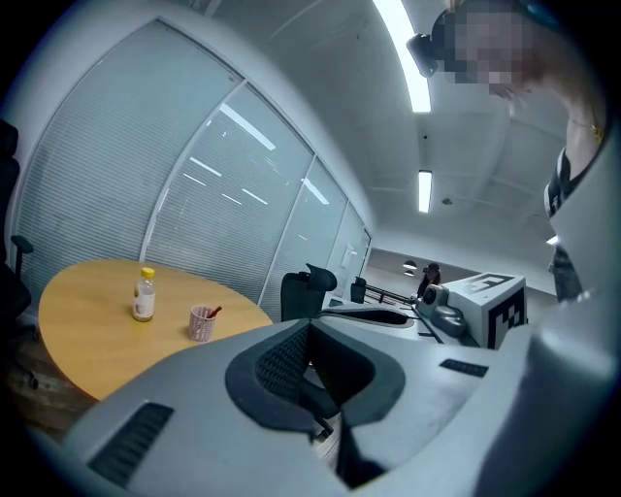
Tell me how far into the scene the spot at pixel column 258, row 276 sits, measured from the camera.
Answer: Roughly 1.44 m.
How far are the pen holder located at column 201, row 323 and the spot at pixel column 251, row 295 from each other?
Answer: About 1.12 m.
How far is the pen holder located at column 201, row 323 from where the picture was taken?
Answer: Its depth is about 0.37 m.
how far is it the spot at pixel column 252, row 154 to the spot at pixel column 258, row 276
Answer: Close to 1.16 m.
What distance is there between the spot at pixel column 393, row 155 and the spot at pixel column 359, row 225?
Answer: Close to 1.59 m.
